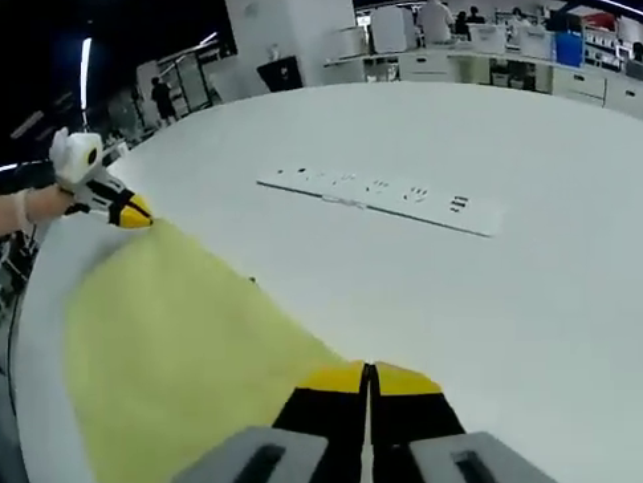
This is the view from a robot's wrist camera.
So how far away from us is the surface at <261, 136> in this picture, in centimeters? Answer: 57.1 cm.
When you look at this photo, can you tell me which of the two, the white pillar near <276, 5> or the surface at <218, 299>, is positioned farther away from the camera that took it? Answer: The white pillar near <276, 5> is further.
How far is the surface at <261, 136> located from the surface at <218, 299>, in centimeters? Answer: Roughly 45.4 cm in a straight line.
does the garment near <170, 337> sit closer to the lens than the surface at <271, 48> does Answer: yes
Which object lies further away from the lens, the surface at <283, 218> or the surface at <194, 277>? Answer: The surface at <283, 218>.
